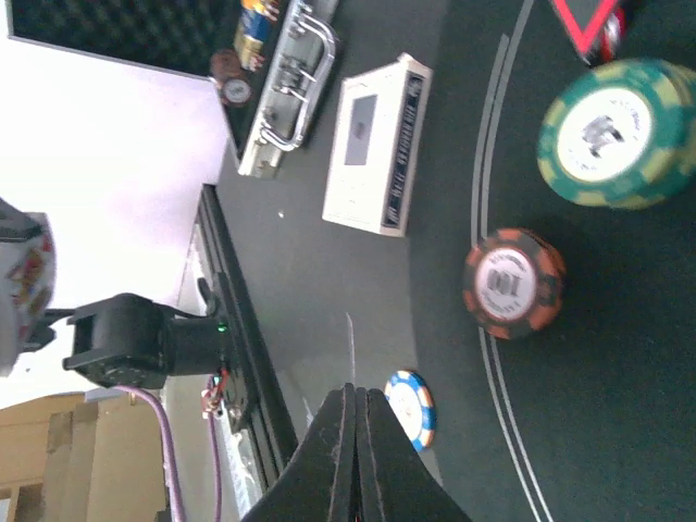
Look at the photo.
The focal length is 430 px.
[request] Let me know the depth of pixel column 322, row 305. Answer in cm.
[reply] 31 cm
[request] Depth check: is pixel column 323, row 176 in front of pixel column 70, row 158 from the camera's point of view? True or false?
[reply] True
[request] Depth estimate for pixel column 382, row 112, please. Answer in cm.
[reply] 23 cm
